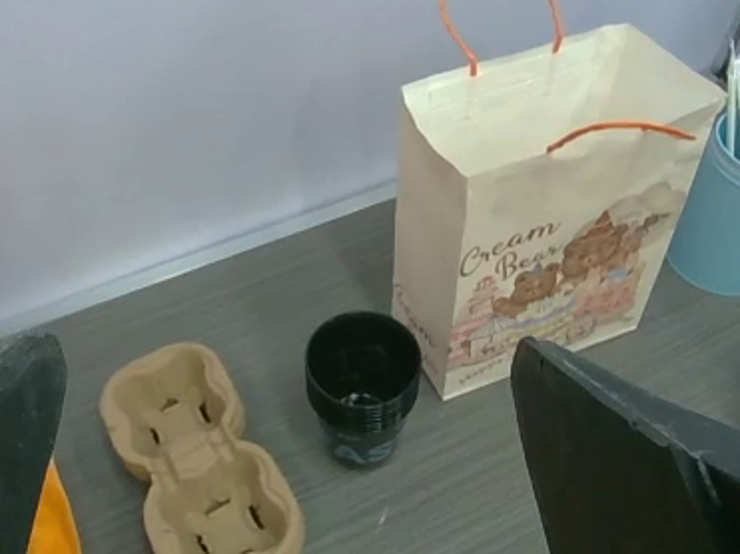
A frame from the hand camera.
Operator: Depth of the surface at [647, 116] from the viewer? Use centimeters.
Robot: It's about 64.8 cm away.
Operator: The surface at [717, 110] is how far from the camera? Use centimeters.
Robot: Approximately 58.3 cm.
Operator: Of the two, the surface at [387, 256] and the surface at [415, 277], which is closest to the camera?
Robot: The surface at [415, 277] is closer.
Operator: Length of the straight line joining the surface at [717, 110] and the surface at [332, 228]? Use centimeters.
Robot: Somewhere around 41.2 cm.
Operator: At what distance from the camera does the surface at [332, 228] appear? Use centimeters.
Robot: Approximately 86.5 cm.
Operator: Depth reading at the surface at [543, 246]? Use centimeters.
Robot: Somewhere near 61.7 cm.
